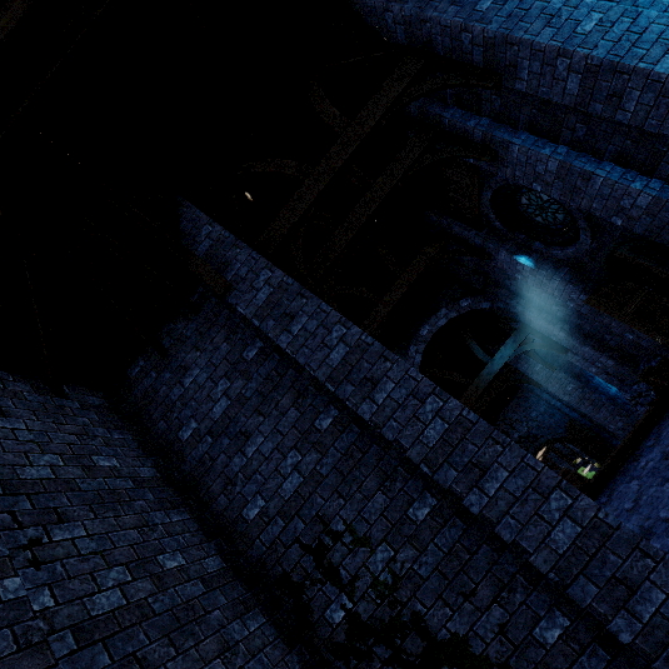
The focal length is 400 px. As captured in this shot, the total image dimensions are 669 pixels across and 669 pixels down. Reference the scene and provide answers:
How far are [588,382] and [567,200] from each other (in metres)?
12.9

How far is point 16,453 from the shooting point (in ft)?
13.0

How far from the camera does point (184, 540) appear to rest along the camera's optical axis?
459 cm

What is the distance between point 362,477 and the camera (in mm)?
4772

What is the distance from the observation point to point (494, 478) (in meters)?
4.07

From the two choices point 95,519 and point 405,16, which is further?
point 405,16

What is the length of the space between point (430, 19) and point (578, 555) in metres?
7.37

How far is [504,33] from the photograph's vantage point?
5750mm

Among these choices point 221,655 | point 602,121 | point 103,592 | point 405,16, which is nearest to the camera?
point 103,592

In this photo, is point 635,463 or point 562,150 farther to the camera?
point 635,463

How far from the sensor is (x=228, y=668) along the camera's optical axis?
3.49m

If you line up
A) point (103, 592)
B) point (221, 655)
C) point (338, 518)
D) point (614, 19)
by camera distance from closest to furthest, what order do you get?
point (103, 592)
point (221, 655)
point (338, 518)
point (614, 19)

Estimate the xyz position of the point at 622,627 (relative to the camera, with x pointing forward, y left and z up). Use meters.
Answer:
(3.41, -2.48, -2.54)

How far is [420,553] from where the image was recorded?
170 inches

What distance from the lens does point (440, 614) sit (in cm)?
408

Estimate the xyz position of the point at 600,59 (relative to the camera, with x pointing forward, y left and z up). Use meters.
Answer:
(5.17, -3.27, 3.37)

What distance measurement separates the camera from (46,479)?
395 cm

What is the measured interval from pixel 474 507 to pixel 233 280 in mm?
4350

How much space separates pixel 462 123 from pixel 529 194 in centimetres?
251

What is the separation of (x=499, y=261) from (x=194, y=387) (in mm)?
9005

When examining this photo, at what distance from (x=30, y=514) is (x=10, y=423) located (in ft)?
4.40

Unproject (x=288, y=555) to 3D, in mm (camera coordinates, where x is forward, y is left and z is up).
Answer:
(4757, 567, -2714)
